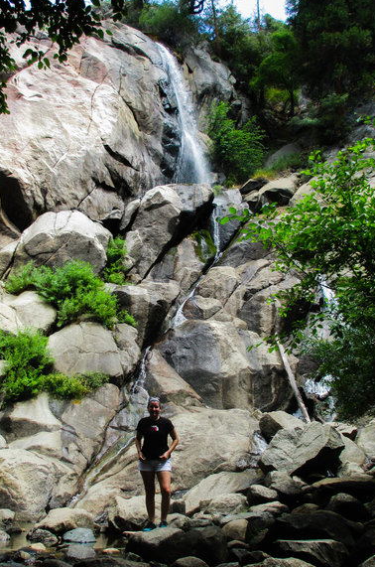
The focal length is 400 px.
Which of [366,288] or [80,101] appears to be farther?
[80,101]

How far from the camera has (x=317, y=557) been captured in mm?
3907

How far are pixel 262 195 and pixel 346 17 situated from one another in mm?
12512

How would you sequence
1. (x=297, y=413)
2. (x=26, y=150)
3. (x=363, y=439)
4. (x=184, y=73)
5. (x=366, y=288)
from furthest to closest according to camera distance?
(x=184, y=73) → (x=26, y=150) → (x=297, y=413) → (x=363, y=439) → (x=366, y=288)

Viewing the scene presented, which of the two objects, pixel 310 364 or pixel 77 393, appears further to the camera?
pixel 310 364

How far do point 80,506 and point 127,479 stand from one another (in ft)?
3.61

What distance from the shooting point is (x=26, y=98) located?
1727 cm

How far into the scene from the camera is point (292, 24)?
26.9 m

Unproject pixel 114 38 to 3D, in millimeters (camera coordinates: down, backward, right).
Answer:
(-14978, -24330, -4457)

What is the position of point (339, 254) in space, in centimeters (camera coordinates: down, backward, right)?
(-40, -552, 212)

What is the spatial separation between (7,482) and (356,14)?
29774mm

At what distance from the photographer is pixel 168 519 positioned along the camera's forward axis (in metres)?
6.18

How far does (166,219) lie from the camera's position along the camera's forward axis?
1777 cm

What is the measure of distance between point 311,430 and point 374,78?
81.2 feet

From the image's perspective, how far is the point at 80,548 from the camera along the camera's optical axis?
17.6ft

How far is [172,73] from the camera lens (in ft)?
90.0

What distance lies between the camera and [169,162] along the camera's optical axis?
22.6 meters

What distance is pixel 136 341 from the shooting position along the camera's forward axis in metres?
12.7

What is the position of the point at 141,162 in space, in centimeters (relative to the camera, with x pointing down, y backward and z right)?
(-617, -2027, -235)

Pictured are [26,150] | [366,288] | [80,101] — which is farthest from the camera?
[80,101]

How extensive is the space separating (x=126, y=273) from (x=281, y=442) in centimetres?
983

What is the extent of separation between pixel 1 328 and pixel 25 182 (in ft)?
21.6

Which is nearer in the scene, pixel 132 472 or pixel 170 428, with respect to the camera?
pixel 170 428
